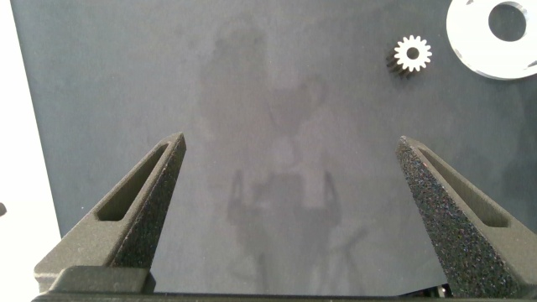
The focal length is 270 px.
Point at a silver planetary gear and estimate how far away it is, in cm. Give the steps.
Location: (407, 59)
Edges: (395, 47), (424, 67)
Size in the image = sqrt((424 - 395)^2 + (67 - 47)^2) = 35 px
True size: about 4.1 cm
Depth = focal length * true size / size in the image = 270 * 4.1 / 35 = 31.6 cm
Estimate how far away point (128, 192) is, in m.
0.09
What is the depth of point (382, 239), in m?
0.33
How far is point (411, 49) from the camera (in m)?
0.32
